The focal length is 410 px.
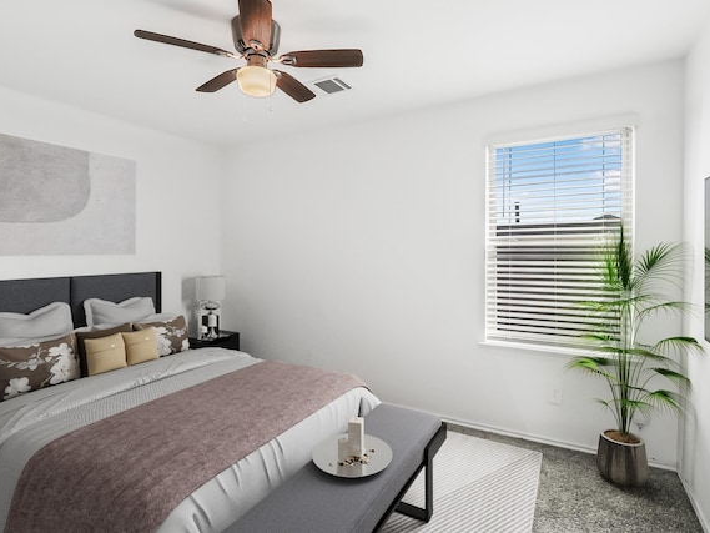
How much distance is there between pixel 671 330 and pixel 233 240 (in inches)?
158

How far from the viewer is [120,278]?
373 centimetres

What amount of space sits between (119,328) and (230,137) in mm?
2200

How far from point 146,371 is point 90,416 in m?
0.70

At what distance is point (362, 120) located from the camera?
148 inches

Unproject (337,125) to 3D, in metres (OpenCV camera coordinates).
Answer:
(-0.16, -1.33, 3.90)

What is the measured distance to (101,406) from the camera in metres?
2.29

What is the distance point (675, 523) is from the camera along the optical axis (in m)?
2.12

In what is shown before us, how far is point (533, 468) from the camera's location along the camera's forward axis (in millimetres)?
2686

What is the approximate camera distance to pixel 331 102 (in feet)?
11.0

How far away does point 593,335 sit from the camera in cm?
265

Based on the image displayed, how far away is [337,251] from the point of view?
3973 millimetres

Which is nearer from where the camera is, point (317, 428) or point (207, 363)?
point (317, 428)

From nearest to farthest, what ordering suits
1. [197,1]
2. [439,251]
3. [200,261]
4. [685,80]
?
[197,1], [685,80], [439,251], [200,261]

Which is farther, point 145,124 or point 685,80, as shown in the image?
point 145,124

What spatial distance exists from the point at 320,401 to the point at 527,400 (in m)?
1.67

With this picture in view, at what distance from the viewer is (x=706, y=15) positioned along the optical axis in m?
2.09

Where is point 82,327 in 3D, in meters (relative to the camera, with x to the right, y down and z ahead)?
(-2.17, 0.49, 3.36)

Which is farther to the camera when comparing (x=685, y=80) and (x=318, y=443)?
(x=685, y=80)

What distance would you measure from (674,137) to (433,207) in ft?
5.41

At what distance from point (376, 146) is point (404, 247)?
95 cm

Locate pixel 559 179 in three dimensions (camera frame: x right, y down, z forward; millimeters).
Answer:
(1486, -634, 2980)

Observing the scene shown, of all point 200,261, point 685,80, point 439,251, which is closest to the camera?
point 685,80
